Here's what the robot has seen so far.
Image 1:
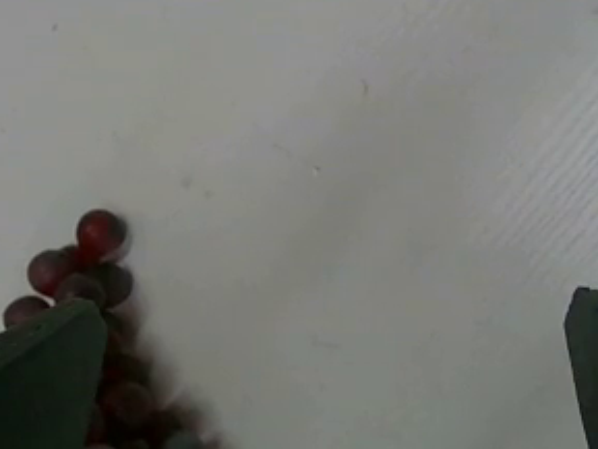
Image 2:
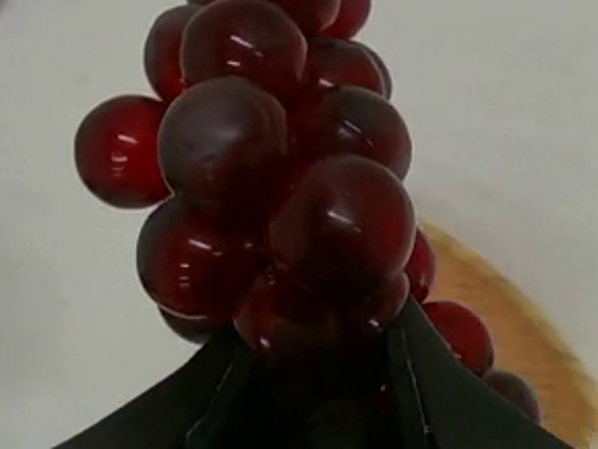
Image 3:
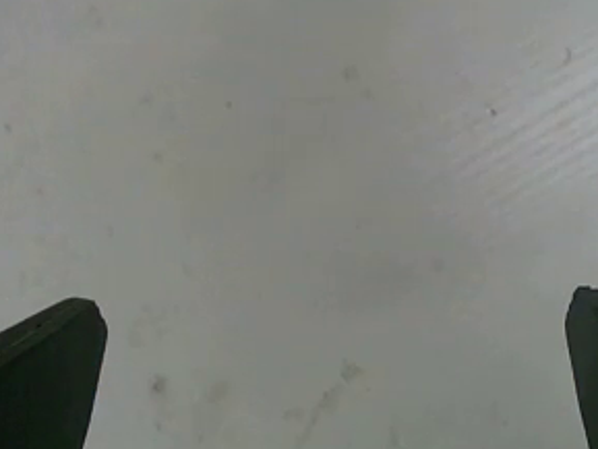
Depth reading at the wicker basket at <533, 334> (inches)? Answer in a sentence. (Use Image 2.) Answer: The z-distance from the camera to the wicker basket at <533, 334> is 15.1 in.
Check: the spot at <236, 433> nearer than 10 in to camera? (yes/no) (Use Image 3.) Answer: No.
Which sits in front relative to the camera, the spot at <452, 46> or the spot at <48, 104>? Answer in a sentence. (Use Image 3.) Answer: Comparing the spot at <452, 46> with the spot at <48, 104>, the nearer to the camera is the spot at <452, 46>.
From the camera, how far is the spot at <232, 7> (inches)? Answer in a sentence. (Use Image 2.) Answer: The camera's distance to the spot at <232, 7> comes out to 5.3 in.
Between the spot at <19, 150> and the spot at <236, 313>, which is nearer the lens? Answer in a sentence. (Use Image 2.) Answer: Looking at the spot at <236, 313> and the spot at <19, 150>, the camera sits closer to the spot at <236, 313>.
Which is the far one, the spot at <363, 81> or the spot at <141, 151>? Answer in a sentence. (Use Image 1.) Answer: Between the spot at <141, 151> and the spot at <363, 81>, the one that lies farther from the camera is the spot at <141, 151>.
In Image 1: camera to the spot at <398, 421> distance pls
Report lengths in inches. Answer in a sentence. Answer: The estimated depth of the spot at <398, 421> from the camera is 11.7 in.
